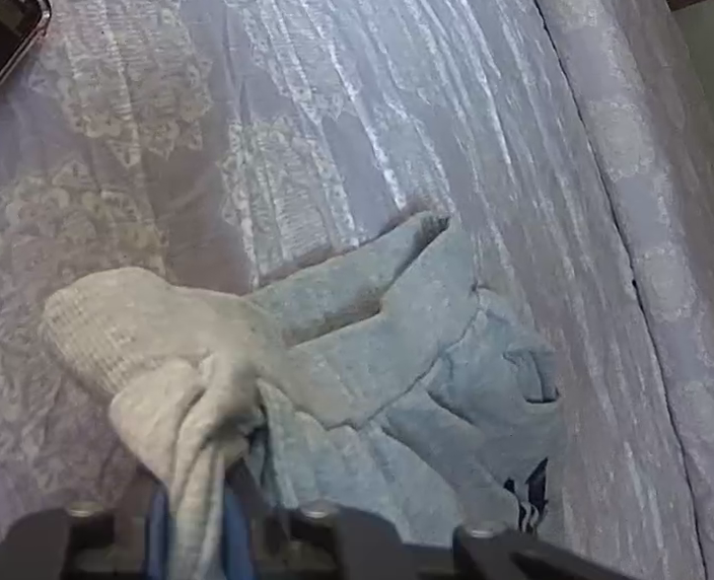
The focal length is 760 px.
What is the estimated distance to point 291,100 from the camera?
1.205ft

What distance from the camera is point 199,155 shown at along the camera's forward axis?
297 millimetres

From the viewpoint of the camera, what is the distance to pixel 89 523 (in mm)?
94

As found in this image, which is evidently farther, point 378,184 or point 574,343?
point 574,343

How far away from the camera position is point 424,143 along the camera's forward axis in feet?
1.590

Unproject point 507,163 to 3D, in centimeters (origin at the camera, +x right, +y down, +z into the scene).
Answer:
(12.7, -10.3, 61.4)

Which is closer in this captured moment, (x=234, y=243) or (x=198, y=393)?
(x=198, y=393)

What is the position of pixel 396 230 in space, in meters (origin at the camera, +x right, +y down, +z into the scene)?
(0.020, -0.030, 0.381)

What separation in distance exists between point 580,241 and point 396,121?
1.204 ft

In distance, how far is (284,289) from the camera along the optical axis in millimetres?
309

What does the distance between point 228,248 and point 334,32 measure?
0.609 ft

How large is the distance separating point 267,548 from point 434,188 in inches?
15.42

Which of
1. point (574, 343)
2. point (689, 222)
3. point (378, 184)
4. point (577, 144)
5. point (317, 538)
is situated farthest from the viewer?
point (689, 222)

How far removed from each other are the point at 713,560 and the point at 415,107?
92.7 cm

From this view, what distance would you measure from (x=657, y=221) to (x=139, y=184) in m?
0.804

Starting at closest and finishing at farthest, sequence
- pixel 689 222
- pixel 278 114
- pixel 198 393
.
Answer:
pixel 198 393 < pixel 278 114 < pixel 689 222

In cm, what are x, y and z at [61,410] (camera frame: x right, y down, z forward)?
(-8.7, 3.6, 21.1)

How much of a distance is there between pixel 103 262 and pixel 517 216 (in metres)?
0.426

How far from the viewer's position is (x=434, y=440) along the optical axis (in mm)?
343

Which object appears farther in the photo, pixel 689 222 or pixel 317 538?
pixel 689 222

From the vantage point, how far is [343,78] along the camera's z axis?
41.6 centimetres

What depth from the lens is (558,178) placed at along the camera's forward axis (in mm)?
739

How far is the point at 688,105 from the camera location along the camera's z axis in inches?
50.62
